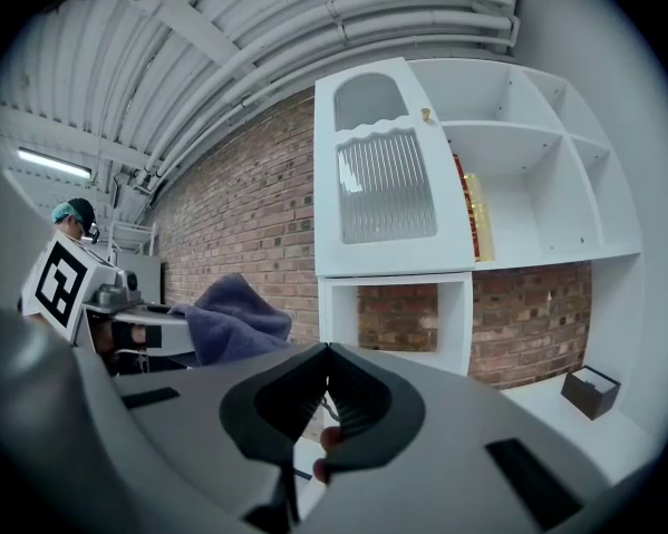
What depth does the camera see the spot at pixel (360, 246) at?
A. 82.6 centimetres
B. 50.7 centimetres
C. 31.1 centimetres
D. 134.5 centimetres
C. 31.1 centimetres

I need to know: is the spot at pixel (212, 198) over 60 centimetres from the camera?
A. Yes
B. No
A. Yes

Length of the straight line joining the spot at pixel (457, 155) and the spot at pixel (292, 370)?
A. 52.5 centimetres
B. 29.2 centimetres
A. 52.5 centimetres

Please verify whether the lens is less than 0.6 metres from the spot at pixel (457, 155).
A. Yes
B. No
A. Yes

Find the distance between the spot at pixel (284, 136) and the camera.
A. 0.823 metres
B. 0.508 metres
A. 0.823 metres

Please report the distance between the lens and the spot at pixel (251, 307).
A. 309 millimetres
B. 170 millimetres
B. 170 millimetres

